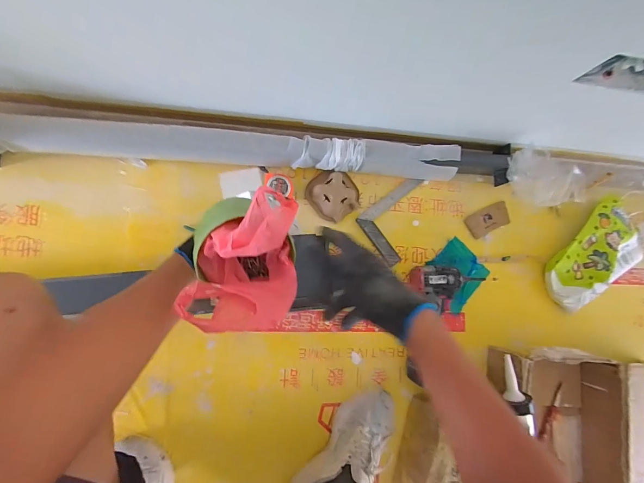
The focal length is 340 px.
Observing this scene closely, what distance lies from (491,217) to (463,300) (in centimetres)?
21.1

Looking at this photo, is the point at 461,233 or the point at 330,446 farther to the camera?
the point at 461,233

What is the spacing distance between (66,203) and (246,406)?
52.8cm

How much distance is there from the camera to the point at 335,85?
47.24 inches

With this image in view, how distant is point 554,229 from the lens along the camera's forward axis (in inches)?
31.23

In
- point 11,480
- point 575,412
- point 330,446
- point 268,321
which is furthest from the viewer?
point 575,412

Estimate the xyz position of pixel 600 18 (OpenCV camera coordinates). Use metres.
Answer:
(1.077, -0.861, 1.303)

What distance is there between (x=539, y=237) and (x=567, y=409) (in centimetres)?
39.5

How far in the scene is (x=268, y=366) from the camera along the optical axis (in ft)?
2.273

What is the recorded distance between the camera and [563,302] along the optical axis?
0.789m

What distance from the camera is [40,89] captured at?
62.0 centimetres

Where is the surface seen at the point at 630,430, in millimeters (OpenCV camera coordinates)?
(618, 379, 676)

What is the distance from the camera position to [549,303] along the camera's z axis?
0.811 m

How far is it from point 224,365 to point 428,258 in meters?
0.493

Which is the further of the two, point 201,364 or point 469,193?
point 469,193

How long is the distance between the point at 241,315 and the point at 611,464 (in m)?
0.828

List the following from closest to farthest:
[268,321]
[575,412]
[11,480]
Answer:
[11,480] → [268,321] → [575,412]

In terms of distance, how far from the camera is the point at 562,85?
1429 millimetres

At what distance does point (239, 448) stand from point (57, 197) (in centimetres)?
60.6

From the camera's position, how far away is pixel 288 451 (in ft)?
2.292

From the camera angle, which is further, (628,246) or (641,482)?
(628,246)

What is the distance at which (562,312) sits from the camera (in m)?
0.808

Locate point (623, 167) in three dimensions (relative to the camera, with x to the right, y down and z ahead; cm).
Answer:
(73.6, -18.1, 82.3)
